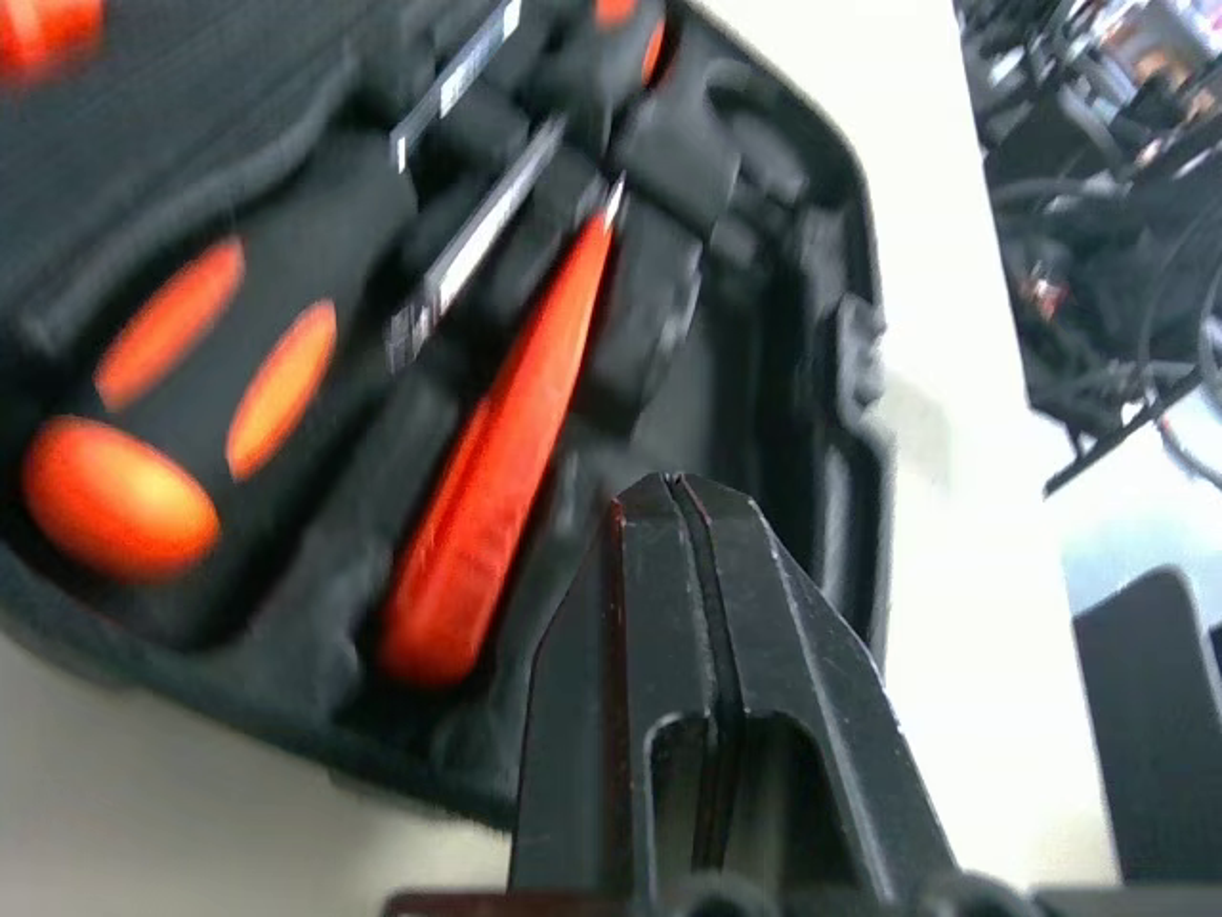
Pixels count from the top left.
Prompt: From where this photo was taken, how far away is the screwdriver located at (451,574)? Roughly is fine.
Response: Looks like 0.10 m.

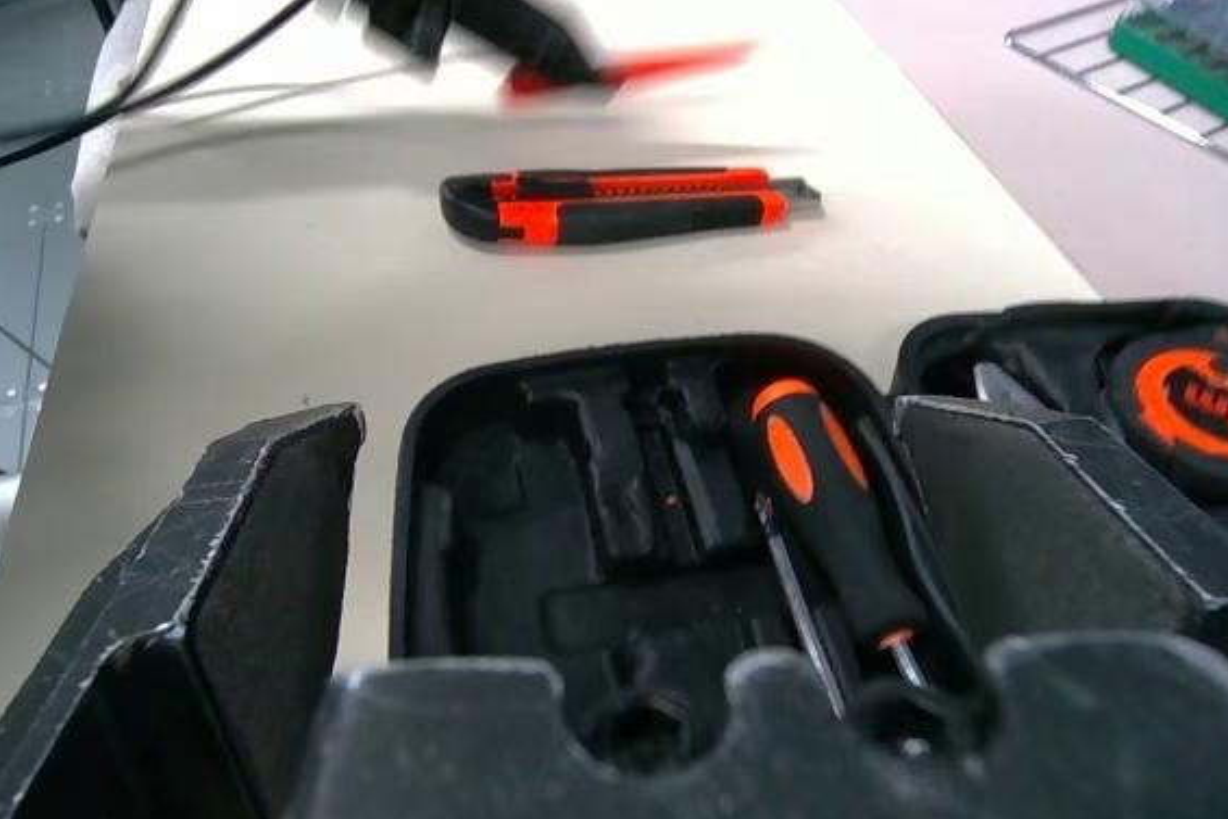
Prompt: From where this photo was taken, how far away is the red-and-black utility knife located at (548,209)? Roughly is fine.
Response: Looks like 0.33 m.

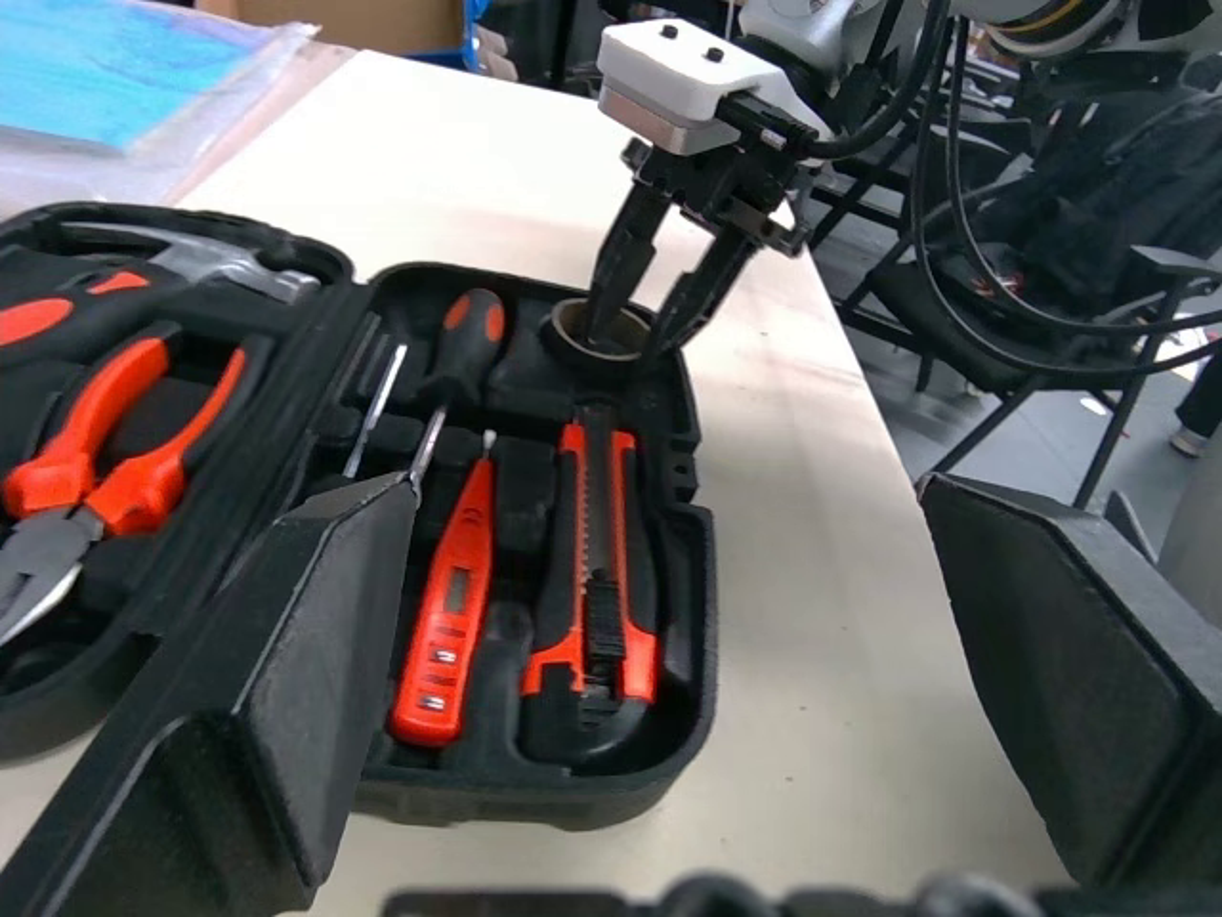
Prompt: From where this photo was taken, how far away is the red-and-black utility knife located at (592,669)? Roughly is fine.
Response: Looks like 0.21 m.

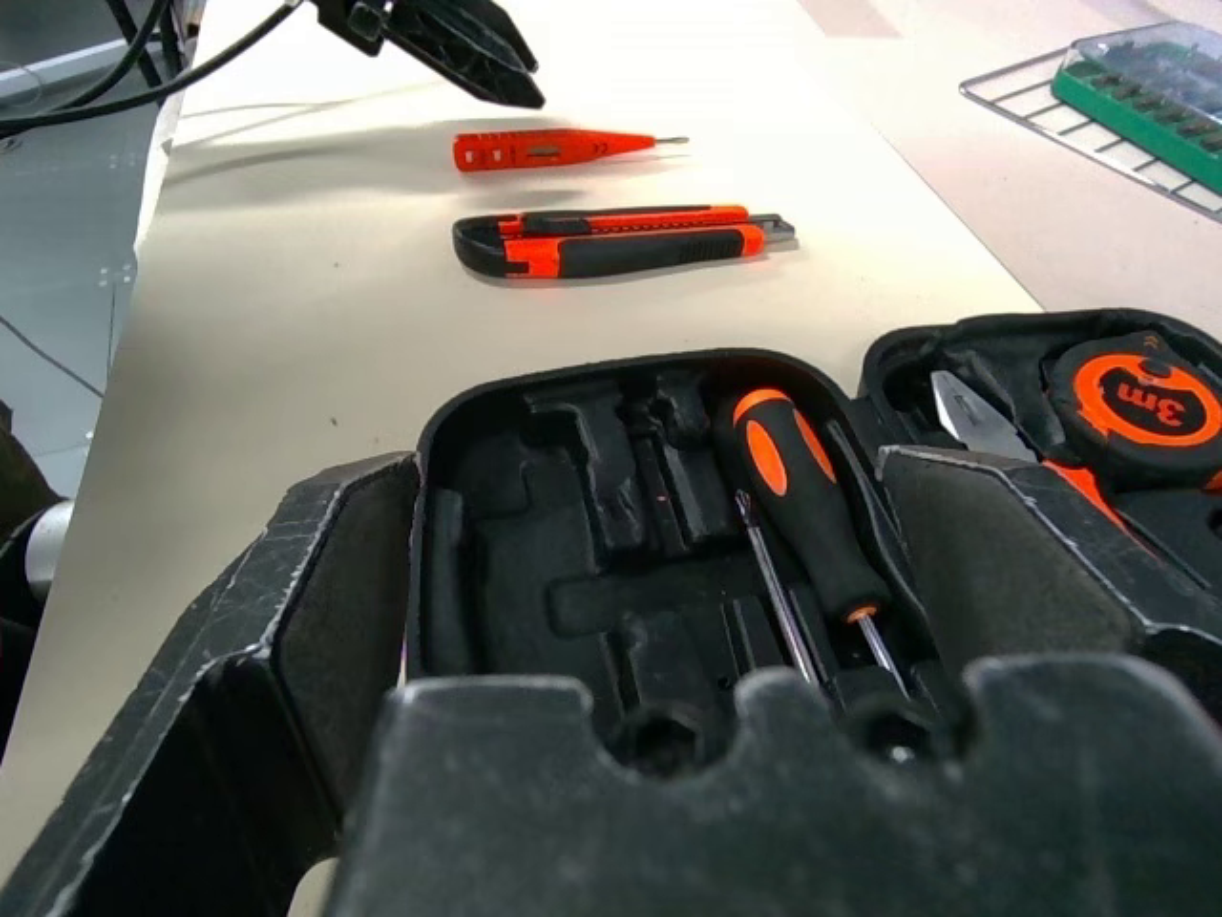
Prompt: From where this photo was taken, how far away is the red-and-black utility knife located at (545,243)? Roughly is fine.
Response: Looks like 0.32 m.

